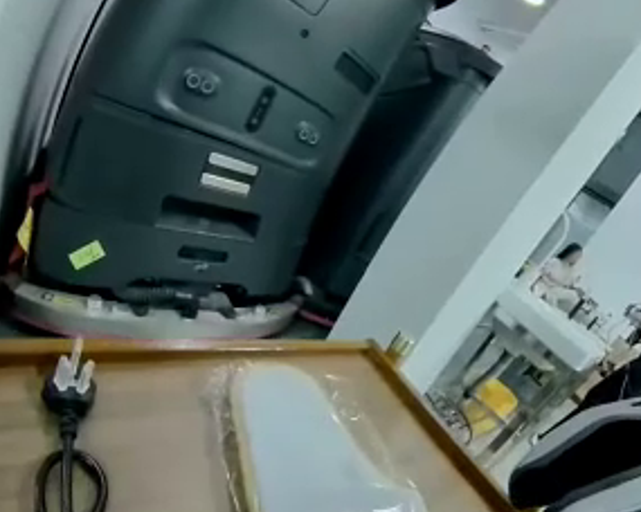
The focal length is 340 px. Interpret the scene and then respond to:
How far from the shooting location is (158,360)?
0.829ft

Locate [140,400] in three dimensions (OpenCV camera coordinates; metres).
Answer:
(-0.125, 0.087, 0.217)

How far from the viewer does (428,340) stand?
2.290 feet

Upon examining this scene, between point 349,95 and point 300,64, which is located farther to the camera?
point 349,95

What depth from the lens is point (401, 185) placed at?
1032 mm

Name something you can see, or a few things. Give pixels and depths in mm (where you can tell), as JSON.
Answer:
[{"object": "large black machine", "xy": [250, 70]}, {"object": "slippers", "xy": [302, 454], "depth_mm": 199}]

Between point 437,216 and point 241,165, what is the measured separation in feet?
1.330

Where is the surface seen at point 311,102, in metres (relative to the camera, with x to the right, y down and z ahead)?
(-0.029, -0.304, 0.707)

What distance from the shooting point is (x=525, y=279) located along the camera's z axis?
1119mm

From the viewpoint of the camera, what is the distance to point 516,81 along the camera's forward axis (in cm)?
66.0

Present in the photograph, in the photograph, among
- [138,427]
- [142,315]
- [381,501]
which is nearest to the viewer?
[381,501]

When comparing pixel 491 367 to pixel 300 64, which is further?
pixel 491 367

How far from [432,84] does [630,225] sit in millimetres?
5415

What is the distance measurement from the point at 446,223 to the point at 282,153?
1.190 ft

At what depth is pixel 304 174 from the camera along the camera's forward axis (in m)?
0.787

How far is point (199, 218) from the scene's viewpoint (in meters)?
0.723

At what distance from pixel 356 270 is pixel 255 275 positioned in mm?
374

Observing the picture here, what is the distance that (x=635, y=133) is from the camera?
457.1 cm
